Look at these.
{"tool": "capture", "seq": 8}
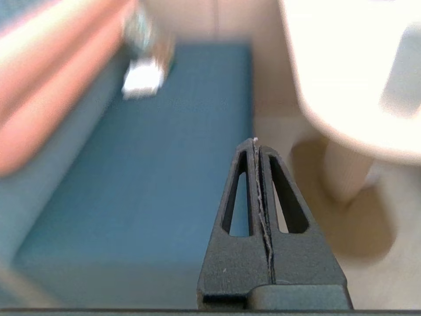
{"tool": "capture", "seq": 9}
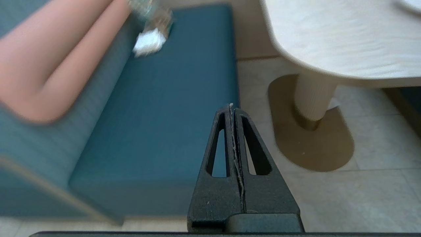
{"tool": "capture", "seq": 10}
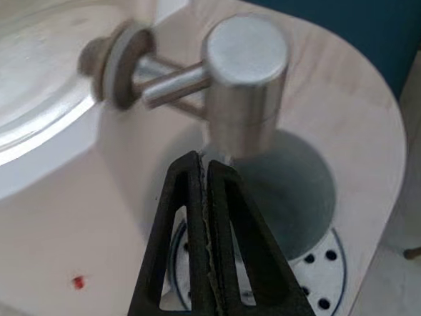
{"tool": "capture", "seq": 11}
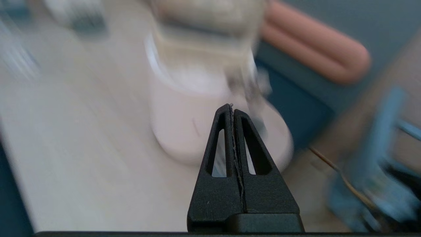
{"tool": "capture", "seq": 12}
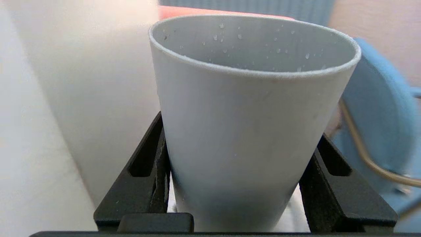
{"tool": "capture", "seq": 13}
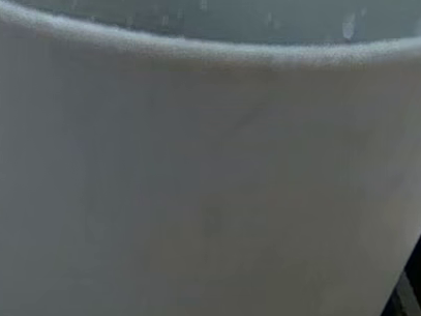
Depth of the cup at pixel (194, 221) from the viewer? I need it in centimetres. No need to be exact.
approximately 6 centimeters

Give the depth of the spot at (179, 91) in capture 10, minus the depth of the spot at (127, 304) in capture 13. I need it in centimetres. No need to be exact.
6 centimeters

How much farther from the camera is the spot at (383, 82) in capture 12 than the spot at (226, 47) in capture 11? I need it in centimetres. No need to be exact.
11 centimeters

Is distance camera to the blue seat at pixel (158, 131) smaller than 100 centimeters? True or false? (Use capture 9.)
true

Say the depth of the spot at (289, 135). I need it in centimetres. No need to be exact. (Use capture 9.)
approximately 112 centimeters

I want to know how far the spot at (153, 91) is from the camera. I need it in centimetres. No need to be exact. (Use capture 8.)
approximately 103 centimeters

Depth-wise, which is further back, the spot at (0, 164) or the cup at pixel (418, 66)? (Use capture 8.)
the spot at (0, 164)

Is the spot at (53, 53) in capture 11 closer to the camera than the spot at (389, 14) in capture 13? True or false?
false

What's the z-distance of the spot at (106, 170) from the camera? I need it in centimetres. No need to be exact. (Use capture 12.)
approximately 13 centimeters

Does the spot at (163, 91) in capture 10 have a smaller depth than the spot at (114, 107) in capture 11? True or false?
true

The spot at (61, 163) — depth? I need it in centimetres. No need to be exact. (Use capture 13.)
approximately 6 centimeters

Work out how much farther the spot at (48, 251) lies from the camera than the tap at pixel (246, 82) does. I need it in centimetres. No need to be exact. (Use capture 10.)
approximately 7 centimeters

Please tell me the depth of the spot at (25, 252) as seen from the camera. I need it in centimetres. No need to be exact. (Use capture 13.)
approximately 7 centimeters

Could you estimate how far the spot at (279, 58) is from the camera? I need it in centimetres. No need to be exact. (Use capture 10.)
approximately 12 centimeters

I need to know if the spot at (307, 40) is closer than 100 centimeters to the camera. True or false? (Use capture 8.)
true

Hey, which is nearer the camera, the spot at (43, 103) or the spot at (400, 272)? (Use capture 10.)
the spot at (43, 103)

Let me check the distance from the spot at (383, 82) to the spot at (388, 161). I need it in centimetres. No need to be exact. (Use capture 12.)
approximately 18 centimeters

